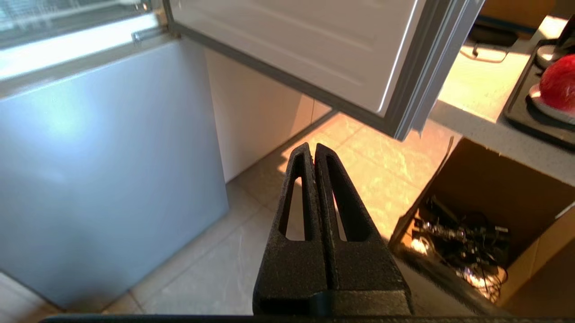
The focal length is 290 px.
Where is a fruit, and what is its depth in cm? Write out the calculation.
Position in the image: (558, 79)
Opposite edges: (557, 61), (557, 109)
Apparent size = 109 - 61 = 48 px
True size ≈ 6.8 cm
Distance = focal length * true size / apparent size = 290 * 6.8 / 48 = 41.1 cm
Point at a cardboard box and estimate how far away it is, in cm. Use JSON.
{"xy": [479, 183], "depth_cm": 107.6}
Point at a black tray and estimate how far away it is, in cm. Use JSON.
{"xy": [528, 119], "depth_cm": 41.3}
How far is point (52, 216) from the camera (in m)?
0.655
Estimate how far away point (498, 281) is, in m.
1.087
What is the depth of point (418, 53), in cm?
34.7
